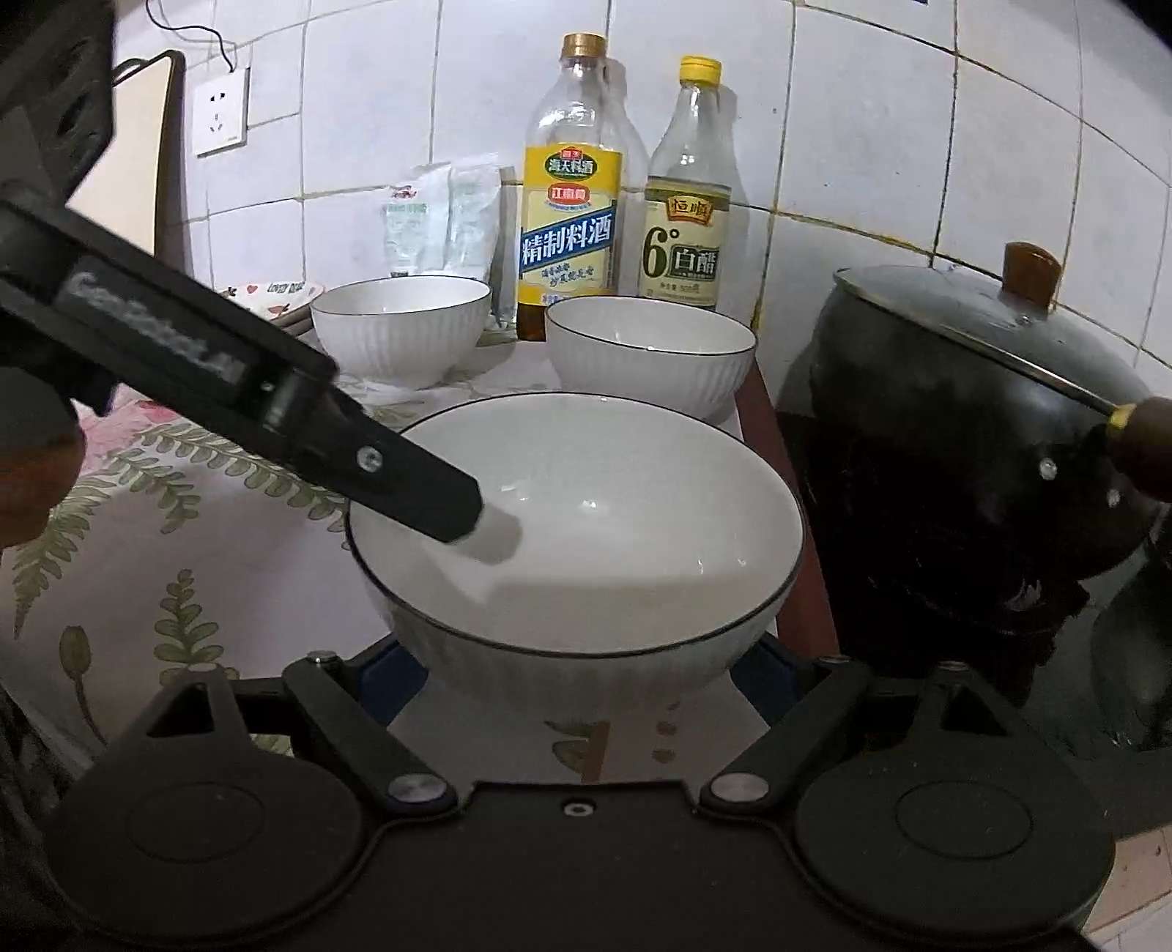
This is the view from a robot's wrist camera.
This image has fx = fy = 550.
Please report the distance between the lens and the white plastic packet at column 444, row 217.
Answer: 16.1 in.
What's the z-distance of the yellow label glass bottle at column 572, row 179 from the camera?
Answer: 13.9 in.
